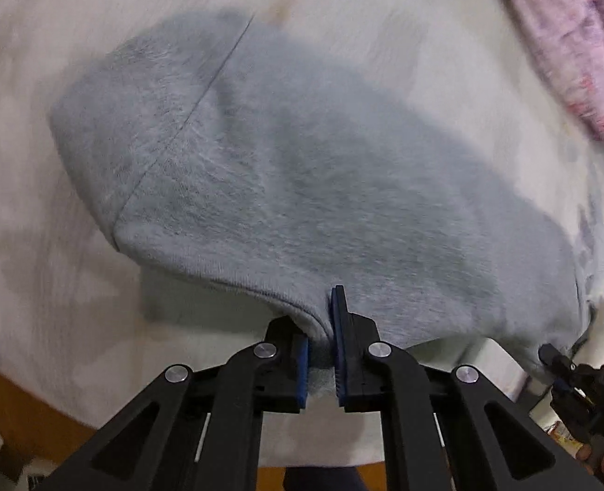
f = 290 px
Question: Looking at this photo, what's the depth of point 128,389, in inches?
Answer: 8.0 in

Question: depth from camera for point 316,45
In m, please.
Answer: 0.211 m

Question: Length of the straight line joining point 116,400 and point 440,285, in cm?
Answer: 30.0 cm

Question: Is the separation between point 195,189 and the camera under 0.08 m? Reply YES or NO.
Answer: NO

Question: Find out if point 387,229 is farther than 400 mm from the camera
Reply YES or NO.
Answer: NO

